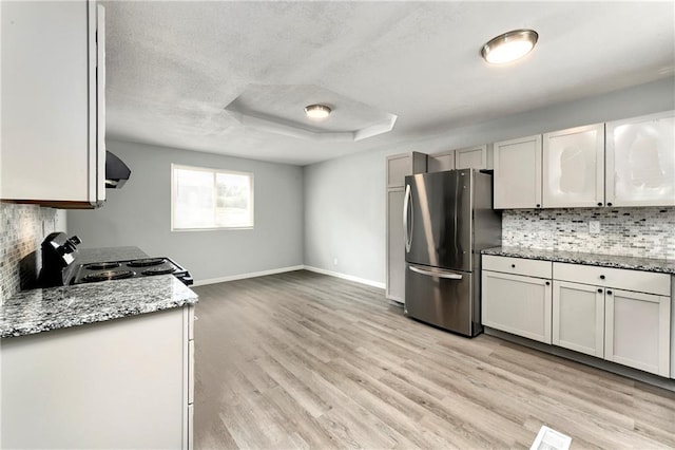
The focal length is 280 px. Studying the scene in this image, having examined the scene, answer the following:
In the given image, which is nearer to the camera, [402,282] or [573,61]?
[573,61]

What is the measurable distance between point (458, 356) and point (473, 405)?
0.70 m

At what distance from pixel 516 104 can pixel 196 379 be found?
13.1 ft

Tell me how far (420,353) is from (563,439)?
1164mm

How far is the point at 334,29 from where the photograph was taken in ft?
5.80

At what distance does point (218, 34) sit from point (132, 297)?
5.43ft

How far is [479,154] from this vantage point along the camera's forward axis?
3.34 meters

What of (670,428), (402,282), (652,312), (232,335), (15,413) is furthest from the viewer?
(402,282)

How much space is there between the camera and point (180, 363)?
137cm

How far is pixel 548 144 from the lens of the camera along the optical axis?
9.11ft

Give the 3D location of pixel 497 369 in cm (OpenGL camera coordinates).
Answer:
(135, -122, -239)

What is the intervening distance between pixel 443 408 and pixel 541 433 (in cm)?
55

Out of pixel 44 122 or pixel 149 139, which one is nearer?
pixel 44 122

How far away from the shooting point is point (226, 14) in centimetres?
164

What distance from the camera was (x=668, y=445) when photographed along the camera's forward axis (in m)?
1.61

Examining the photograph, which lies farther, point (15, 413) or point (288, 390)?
point (288, 390)

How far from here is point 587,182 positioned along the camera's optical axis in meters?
2.58

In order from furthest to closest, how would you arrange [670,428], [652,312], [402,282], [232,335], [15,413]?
1. [402,282]
2. [232,335]
3. [652,312]
4. [670,428]
5. [15,413]

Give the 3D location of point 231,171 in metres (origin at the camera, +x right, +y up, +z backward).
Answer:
(-2.09, 1.05, -5.59)

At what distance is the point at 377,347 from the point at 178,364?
1932mm

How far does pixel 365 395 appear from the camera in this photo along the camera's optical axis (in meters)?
2.05

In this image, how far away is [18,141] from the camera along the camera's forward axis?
3.62 feet

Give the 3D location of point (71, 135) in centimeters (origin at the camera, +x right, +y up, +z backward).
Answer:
(-112, 37, -119)
